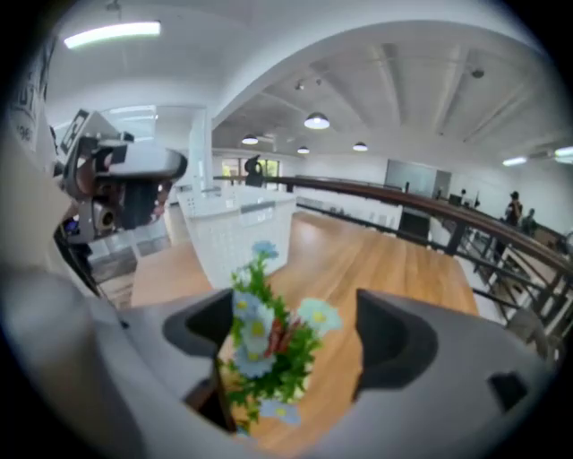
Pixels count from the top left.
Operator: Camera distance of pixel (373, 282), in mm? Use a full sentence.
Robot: Pixel (373, 282) is at a depth of 350 millimeters.
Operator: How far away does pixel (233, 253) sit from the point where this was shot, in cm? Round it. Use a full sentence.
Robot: Pixel (233, 253) appears at a camera distance of 26 centimeters.
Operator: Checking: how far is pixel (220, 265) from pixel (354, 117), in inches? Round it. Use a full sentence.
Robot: In the real scene, pixel (220, 265) and pixel (354, 117) are separated by 263 inches, point to point.
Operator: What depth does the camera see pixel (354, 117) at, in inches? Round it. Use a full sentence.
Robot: The camera is separated from pixel (354, 117) by 171 inches.
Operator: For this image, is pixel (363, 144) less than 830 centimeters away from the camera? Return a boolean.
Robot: true
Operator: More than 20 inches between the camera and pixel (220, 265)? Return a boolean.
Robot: false
